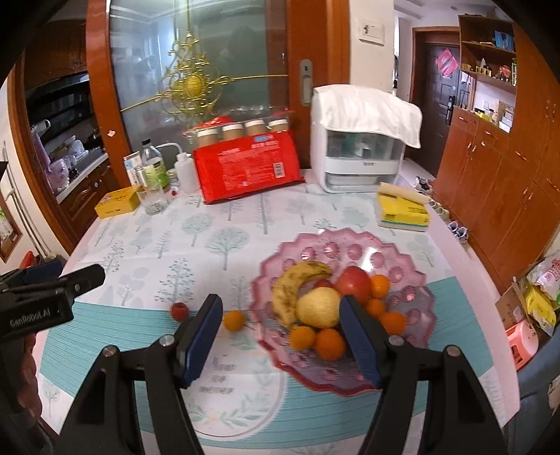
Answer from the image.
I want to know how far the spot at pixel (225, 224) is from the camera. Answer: ~0.504 meters
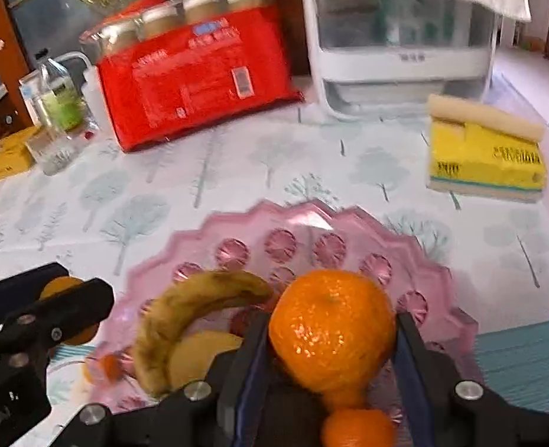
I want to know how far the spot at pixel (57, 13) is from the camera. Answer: ~0.571 meters
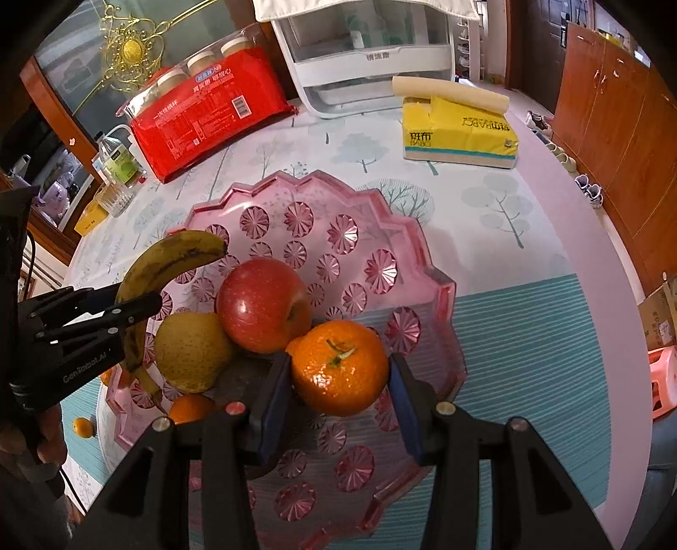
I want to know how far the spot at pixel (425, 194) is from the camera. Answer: ~0.242 meters
